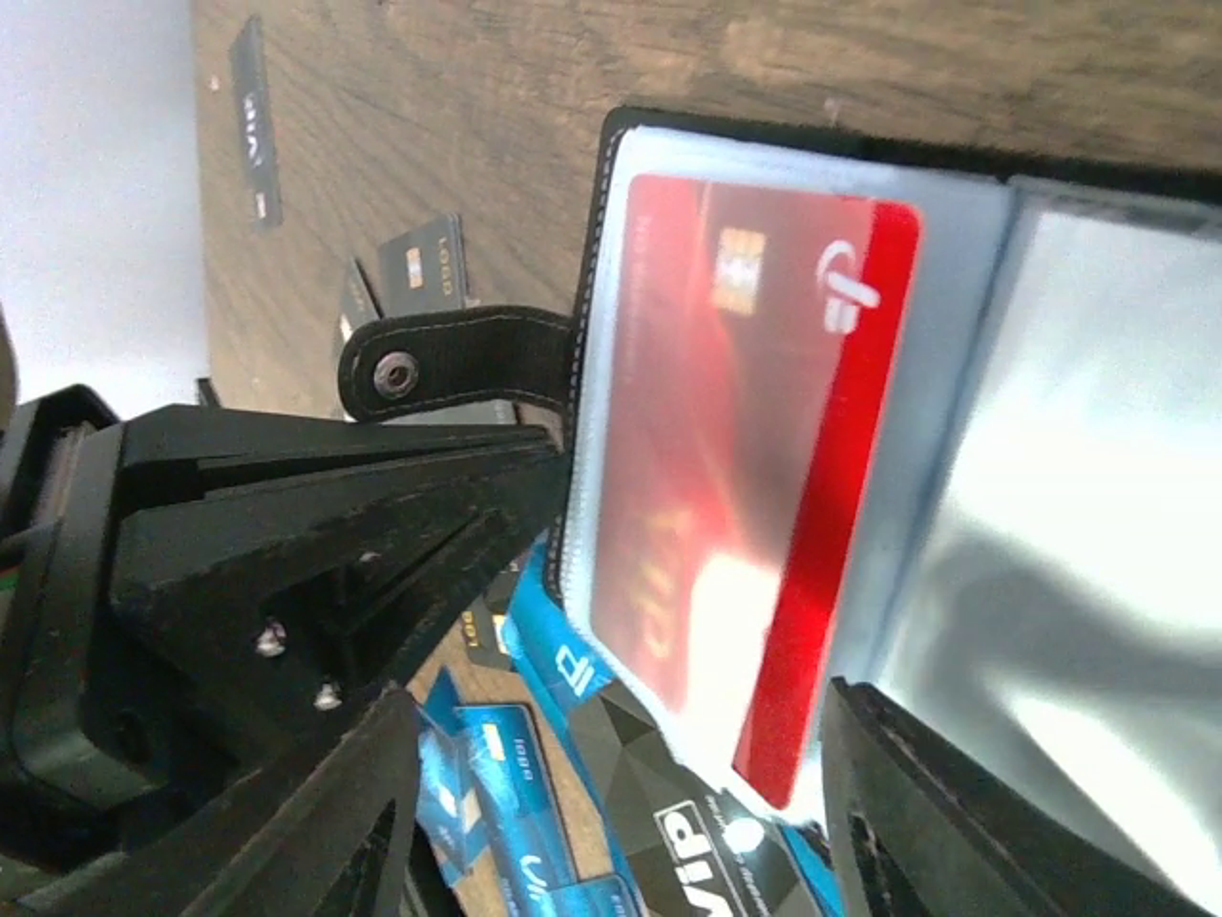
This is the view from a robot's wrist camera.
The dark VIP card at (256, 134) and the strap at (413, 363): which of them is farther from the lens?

The dark VIP card is further away.

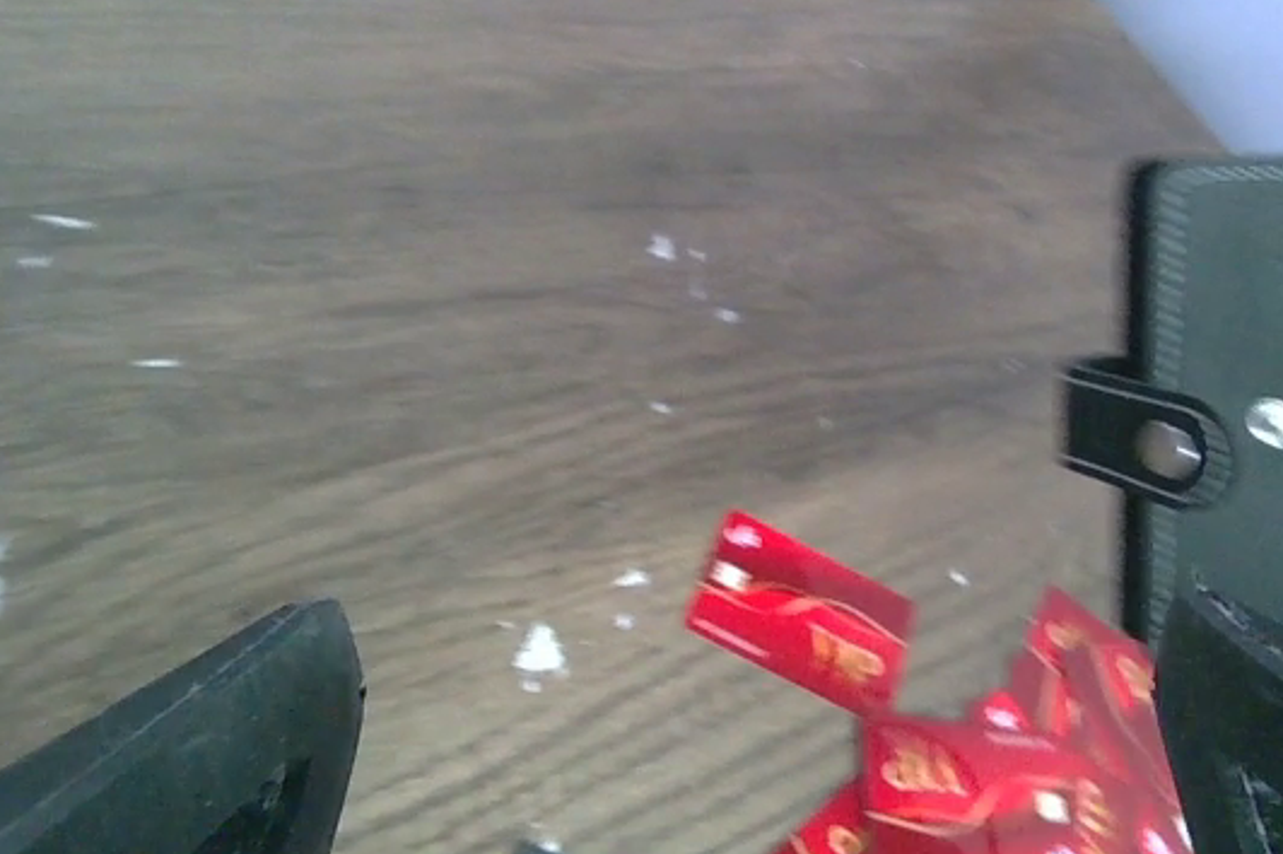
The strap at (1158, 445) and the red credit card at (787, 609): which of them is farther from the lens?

The red credit card is further away.

